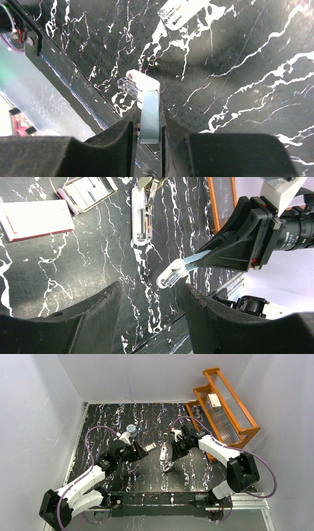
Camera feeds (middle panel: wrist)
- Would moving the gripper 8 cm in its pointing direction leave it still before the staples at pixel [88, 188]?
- Yes
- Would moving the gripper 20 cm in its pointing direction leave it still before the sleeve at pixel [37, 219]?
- No
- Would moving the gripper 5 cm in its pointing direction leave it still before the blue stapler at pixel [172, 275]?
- Yes
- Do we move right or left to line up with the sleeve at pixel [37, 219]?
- Left
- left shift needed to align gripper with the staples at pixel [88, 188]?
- Yes
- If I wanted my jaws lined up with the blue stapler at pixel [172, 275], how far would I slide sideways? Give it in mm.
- 36 mm right
